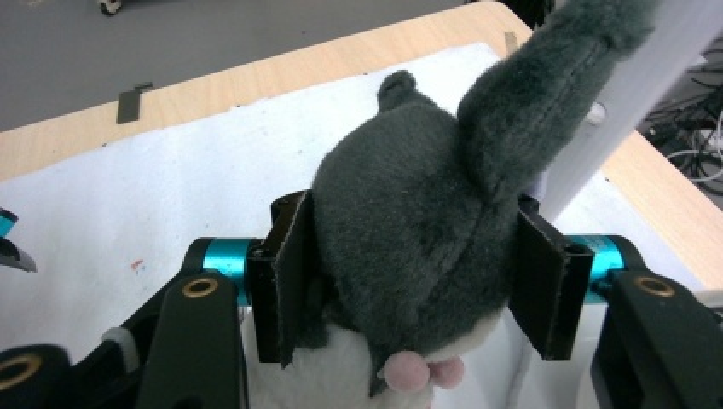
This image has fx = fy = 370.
Q1. How far away from the viewer does the point at (x=335, y=130) sit?
A) 64 cm
B) 33 cm
C) 17 cm
D) 9 cm
A1. B) 33 cm

Q2. How far away from the viewer does the point at (x=52, y=145) sit?
A) 56 cm
B) 15 cm
C) 23 cm
D) 36 cm
A2. D) 36 cm

Q3. How far away from the viewer does the point at (x=127, y=65) sit?
A) 133 cm
B) 62 cm
A3. A) 133 cm

